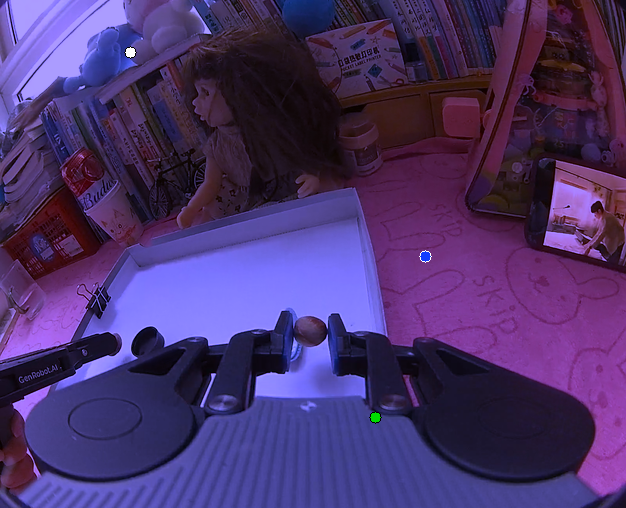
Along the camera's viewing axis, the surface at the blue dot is 22.7 cm out.
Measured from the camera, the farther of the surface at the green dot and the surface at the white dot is the surface at the white dot.
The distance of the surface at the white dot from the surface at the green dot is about 55.4 cm.
